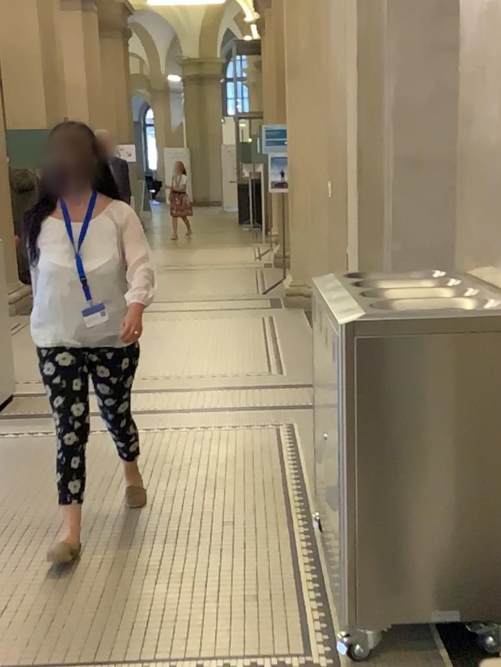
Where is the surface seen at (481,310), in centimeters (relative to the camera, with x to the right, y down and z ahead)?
(62, -6, 282)

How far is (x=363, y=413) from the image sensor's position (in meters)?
2.77

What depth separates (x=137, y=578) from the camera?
365 cm

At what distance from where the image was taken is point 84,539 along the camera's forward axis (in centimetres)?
403

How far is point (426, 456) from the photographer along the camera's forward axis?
2.83m

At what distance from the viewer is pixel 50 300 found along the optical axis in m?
3.97

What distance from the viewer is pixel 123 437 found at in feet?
13.0

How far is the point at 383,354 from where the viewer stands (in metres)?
2.79

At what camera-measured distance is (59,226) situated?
394 cm

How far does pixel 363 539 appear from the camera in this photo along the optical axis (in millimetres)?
2804
